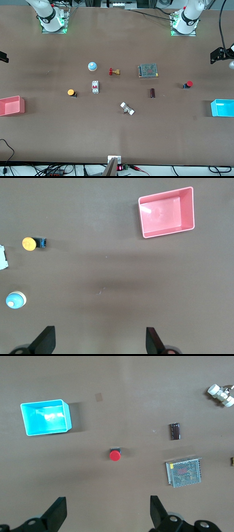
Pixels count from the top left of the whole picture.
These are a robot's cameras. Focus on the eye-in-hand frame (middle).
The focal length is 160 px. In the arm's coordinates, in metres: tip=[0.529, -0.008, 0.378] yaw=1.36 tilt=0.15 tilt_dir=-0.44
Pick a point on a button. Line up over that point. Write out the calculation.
Button: pixel (31, 244)
Where the gripper would land: (111, 262)
Error right in the picture ≈ -0.233 m
Error up in the picture ≈ 0.072 m
Picture right, in the arm's axes = (cos(yaw), sin(yaw)) = (cos(1.36), sin(1.36)) = (0.209, 0.978)
Picture up, in the arm's axes = (-sin(yaw), cos(yaw)) = (-0.978, 0.209)
Move = error right * picture right + error up * picture up = -0.233 * (0.209, 0.978) + 0.072 * (-0.978, 0.209) = (-0.119, -0.213) m
Target = tip + move = (0.529, -0.008) + (-0.119, -0.213) = (0.410, -0.221) m
Distance to move = sqrt((-0.119)^2 + (-0.213)^2) = 0.244 m
Lined up before the move (within 0.02 m)? 0.244 >= 0.02, so no
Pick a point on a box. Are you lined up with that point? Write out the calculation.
Box: pixel (167, 211)
Where the gripper would land: (111, 262)
Error right in the picture ≈ 0.177 m
Error up in the picture ≈ 0.161 m
Picture right, in the arm's axes = (cos(yaw), sin(yaw)) = (cos(1.36), sin(1.36)) = (0.209, 0.978)
Picture up, in the arm's axes = (-sin(yaw), cos(yaw)) = (-0.978, 0.209)
Move = error right * picture right + error up * picture up = 0.177 * (0.209, 0.978) + 0.161 * (-0.978, 0.209) = (-0.120, 0.207) m
Target = tip + move = (0.529, -0.008) + (-0.120, 0.207) = (0.409, 0.199) m
Distance to move = sqrt((-0.120)^2 + 0.207^2) = 0.239 m
Lined up (within 0.02 m)? 0.239 >= 0.02, so no
